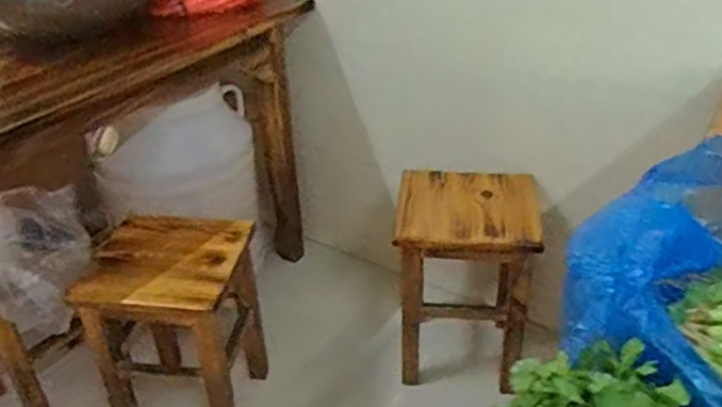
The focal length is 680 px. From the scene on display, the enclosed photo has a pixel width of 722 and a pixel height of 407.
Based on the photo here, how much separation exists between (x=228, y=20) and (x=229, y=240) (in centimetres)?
59.3

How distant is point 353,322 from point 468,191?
1.661 feet

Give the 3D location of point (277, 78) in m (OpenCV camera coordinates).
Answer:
(-0.214, -0.318, 1.737)

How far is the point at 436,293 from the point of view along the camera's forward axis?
1625 millimetres

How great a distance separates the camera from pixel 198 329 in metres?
1.237

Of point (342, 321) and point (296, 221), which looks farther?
point (296, 221)

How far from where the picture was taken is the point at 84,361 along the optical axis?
4.579 ft

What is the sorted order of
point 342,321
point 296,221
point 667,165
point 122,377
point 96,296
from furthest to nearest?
1. point 296,221
2. point 342,321
3. point 122,377
4. point 96,296
5. point 667,165

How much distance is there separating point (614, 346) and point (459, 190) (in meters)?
0.935

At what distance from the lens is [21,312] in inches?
45.17

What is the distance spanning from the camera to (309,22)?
5.638 ft

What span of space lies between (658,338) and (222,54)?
4.156ft

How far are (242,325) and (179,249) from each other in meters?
0.191

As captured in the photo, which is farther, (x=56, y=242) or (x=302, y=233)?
(x=302, y=233)

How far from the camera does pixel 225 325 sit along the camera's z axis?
1262mm

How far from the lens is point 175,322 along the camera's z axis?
119.9 cm

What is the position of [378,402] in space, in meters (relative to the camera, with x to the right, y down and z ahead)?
(0.040, 0.455, 1.544)

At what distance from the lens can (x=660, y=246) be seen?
546 mm

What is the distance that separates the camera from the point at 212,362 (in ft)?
4.200

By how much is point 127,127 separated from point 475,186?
2.613 feet

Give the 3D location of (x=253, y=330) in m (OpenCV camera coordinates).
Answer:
(-0.216, 0.257, 1.353)

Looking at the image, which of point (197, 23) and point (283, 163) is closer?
point (197, 23)

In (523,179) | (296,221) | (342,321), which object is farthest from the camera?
(296,221)
